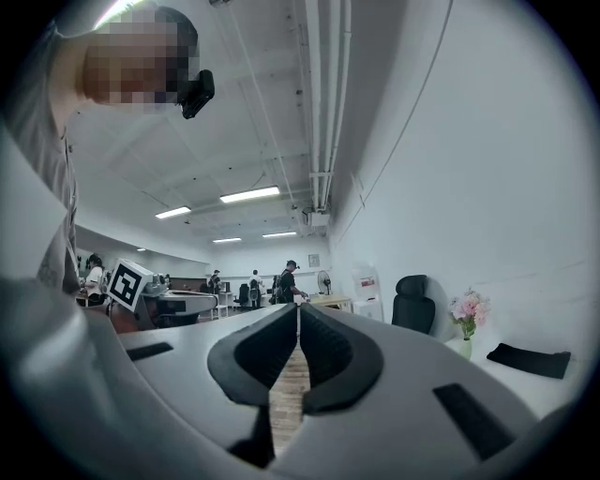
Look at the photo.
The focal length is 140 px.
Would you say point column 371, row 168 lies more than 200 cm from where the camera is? no
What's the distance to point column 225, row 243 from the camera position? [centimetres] 550 cm
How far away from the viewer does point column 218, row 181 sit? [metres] 2.99 m
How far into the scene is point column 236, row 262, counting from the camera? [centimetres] 525 cm
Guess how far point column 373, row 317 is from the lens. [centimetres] 144 cm
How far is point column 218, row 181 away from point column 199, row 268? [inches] 162 in
